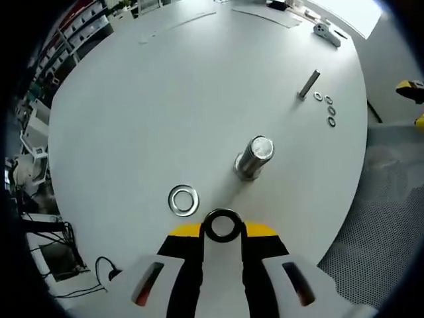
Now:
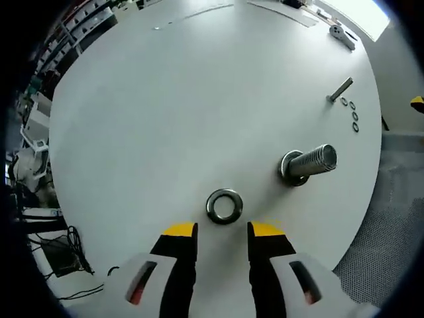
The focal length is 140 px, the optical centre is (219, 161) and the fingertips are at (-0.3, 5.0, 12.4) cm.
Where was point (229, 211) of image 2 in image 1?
[188, 205]
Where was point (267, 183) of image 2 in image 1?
[226, 179]
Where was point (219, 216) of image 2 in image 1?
[179, 209]
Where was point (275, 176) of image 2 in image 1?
[232, 172]
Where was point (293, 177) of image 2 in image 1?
[244, 171]
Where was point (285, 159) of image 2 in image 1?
[242, 155]
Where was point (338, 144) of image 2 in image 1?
[307, 140]
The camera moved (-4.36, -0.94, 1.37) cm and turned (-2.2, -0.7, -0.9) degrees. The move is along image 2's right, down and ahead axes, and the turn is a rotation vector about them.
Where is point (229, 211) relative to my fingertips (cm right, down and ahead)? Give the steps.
In image 1: (188, 205)
Lens distortion: small
Corrected for the turn = (188, 205) rotated by (2.2, 0.7, 0.9) degrees = (189, 199)
Disparity in x = 189 − 229 = -40 px
Pixels from centre = 189 − 219 = -30 px
Depth = (focal length × move right − pixels from centre × move ahead) ÷ disparity = (140 × (-4.36) − (-30) × 1.37) ÷ (-40) = (-610.4 − (-41.1)) ÷ (-40) = -569.3 ÷ (-40) = 14.2 cm
Right of the camera ≈ 1.0 cm
Down from the camera ≈ 5.4 cm
From the fingertips = (right, down, depth) − fingertips = (1.0, 5.4, 14.2) − (-0.3, 5.0, 12.4) = (1.3, 0.4, 1.8) cm
Between the fingers? no
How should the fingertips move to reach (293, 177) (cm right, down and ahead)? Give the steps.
In image 1: (244, 171)
Lens distortion: too large to triangulate
Depth ≈ 13.1 cm
Right of the camera ≈ 7.6 cm
Down from the camera ≈ 1.6 cm
From the fingertips = (right, down, depth) − fingertips = (7.6, 1.6, 13.1) − (-0.3, 5.0, 12.4) = (7.9, -3.4, 0.7) cm
Between the fingers? no
